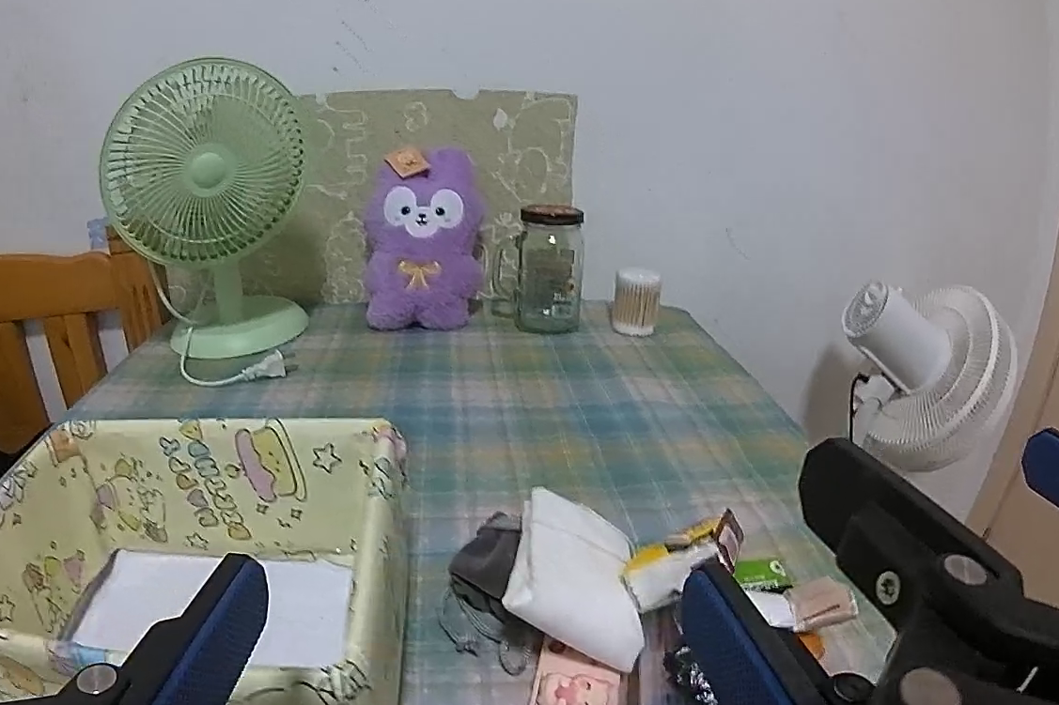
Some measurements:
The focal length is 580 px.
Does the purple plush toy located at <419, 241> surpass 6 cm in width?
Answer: yes
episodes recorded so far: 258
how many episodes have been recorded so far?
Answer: 258 episodes have been recorded so far.
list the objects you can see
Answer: A green fan, a white fan, a purple plush toy, a glass jar, a tub of cotton swabs, a yellow patterned bin, a wooden chair and a pile of small items on a plaid tablecloth.
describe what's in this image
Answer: Black and blue gripper fingers reach over a plaid-covered table holding a yellow fabric bin and a pile of small items, with a fan, a plush toy and a jar toward the back.
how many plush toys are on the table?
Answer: just one
